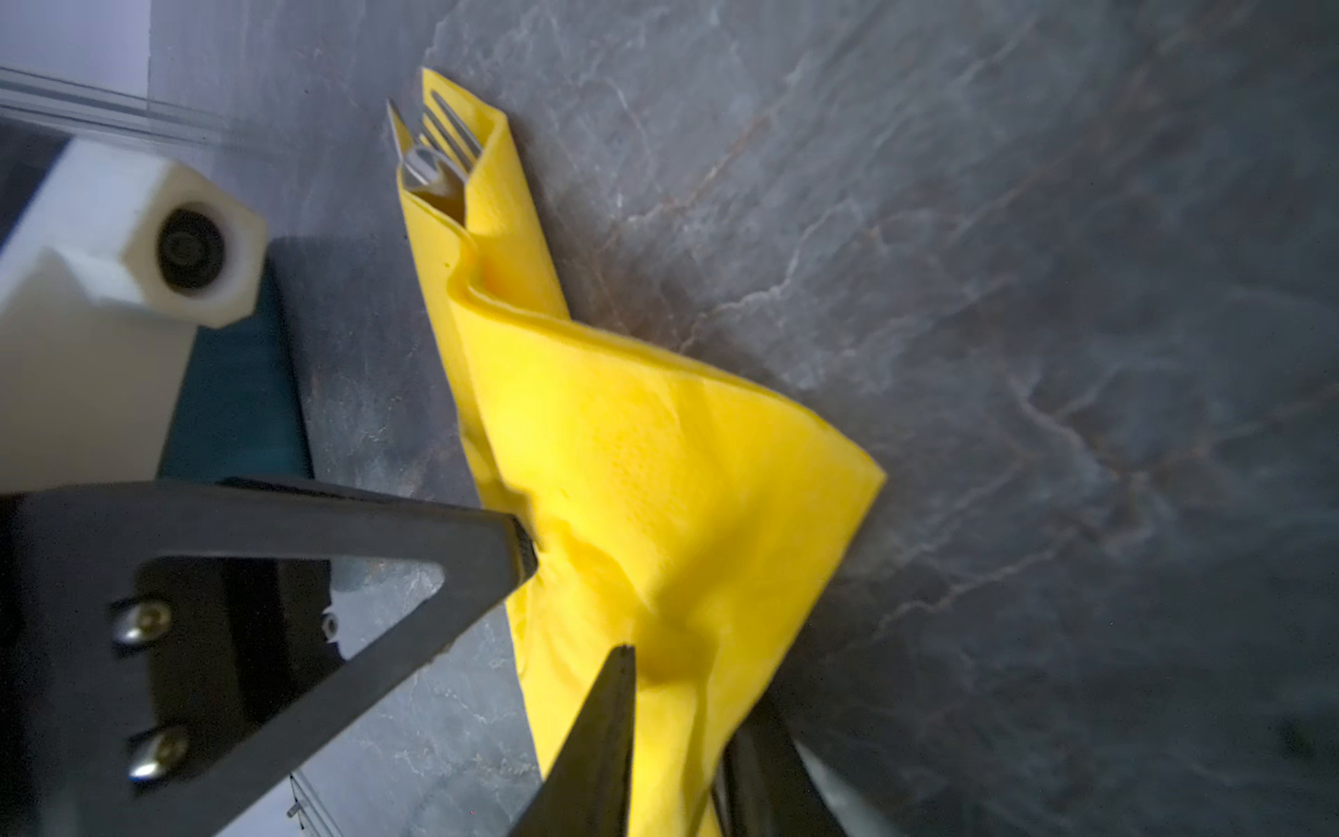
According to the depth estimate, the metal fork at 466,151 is 12.3 cm from the camera.
